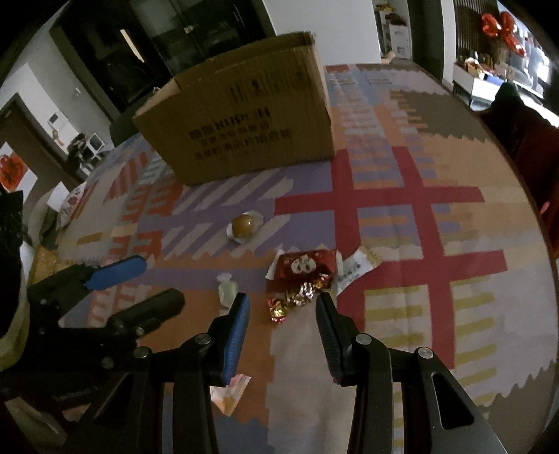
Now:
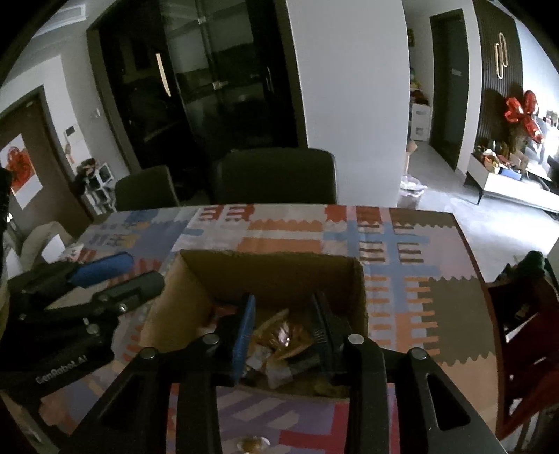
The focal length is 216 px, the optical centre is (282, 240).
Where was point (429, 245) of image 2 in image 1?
[396, 77]
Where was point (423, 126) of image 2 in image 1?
[404, 45]
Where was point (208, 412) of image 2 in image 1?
on the gripper
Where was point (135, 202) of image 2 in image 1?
[130, 132]
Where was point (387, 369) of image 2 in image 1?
on the gripper
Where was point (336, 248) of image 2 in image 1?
hidden
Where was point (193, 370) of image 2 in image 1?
on the gripper
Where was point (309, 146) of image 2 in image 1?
hidden
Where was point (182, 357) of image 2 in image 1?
on the gripper
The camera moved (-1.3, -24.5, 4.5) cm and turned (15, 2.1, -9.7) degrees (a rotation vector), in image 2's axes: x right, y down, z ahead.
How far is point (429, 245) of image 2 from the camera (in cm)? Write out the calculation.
Match in image 1: (396, 77)
Lens distortion: too large to triangulate
Estimated depth ≈ 39.2 cm
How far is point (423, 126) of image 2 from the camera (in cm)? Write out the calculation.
Match in image 1: (404, 45)
Lens distortion: too large to triangulate
Estimated depth ≈ 237.0 cm
